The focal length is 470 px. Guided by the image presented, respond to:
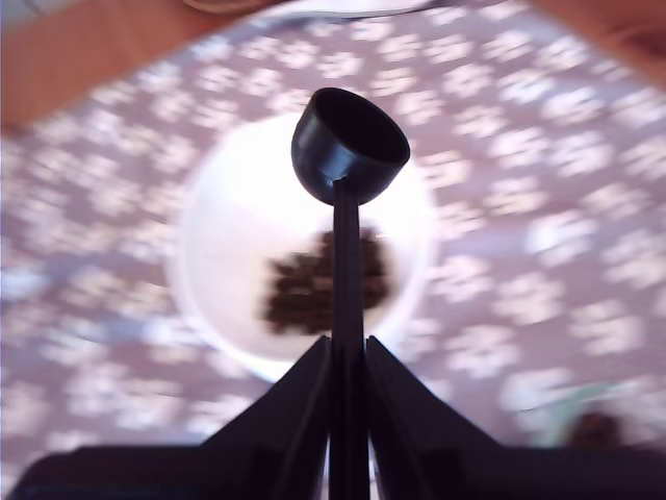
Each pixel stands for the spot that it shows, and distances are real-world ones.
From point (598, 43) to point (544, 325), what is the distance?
240 mm

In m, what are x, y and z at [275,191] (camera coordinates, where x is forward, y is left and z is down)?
(0.269, 0.037, -0.035)

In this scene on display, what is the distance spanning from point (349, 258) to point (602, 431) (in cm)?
17.6

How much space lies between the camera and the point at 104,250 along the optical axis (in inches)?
13.12

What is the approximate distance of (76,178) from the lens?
0.38 m

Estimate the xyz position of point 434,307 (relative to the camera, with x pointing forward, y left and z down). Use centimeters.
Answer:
(27.8, -5.6, 3.3)

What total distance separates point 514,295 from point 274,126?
166mm

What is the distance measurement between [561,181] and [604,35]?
0.15 m

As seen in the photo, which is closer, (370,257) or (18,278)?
(370,257)

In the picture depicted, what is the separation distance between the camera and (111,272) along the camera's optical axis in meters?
0.32

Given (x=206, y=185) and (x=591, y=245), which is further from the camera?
(x=591, y=245)

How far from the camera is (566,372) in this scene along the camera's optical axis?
0.25m

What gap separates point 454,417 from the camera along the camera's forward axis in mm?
88

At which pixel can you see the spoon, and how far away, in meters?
[348,147], 0.168 meters

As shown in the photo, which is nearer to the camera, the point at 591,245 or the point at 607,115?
the point at 591,245

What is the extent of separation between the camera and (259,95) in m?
0.39

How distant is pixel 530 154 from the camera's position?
1.051ft

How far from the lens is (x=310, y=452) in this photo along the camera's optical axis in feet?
0.32
